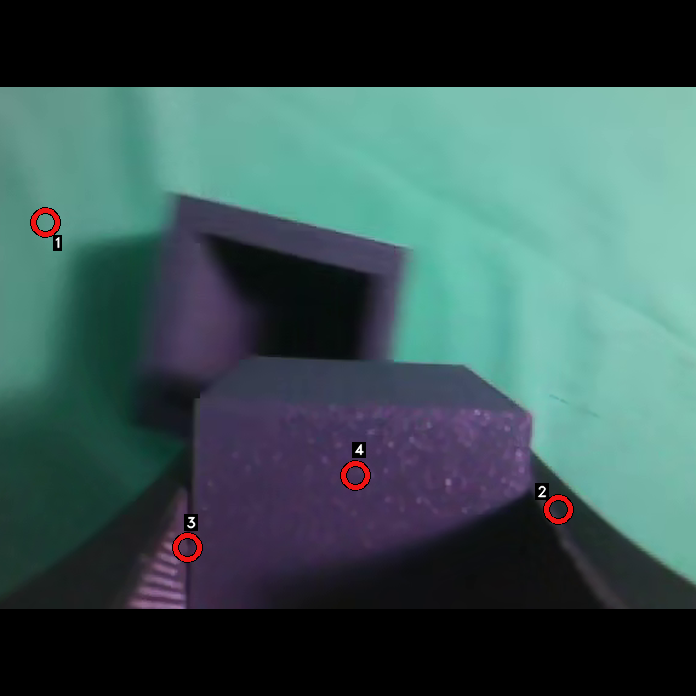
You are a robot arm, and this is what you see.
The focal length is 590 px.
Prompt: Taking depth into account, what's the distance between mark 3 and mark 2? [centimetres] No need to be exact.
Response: 6

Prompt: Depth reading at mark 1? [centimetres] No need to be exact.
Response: 29

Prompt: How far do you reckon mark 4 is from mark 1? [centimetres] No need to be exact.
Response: 26

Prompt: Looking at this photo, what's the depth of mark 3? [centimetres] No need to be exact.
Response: 9

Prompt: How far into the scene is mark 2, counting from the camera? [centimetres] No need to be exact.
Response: 9

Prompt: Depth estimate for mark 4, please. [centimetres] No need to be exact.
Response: 9

